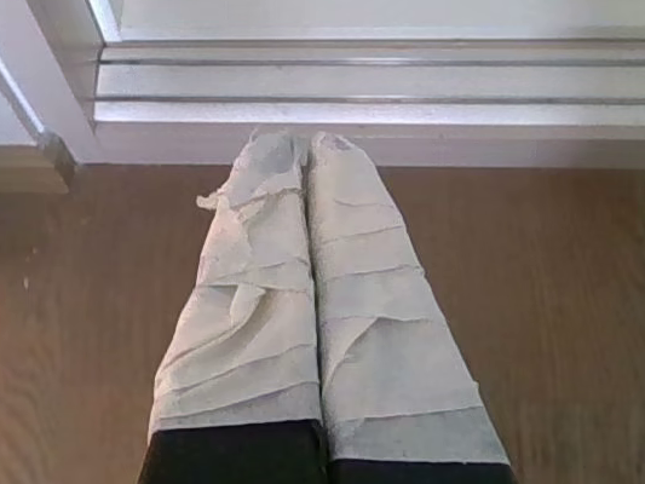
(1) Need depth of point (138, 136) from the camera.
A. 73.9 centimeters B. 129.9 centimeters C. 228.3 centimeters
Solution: A.
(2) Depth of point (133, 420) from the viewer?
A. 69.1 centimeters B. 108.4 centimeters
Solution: A.
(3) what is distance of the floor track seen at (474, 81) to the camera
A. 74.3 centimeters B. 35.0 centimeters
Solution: A.
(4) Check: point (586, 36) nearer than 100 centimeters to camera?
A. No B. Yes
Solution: B.
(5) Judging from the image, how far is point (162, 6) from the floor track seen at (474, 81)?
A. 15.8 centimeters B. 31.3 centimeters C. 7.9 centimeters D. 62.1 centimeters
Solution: B.
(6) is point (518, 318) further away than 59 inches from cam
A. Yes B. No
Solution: B.
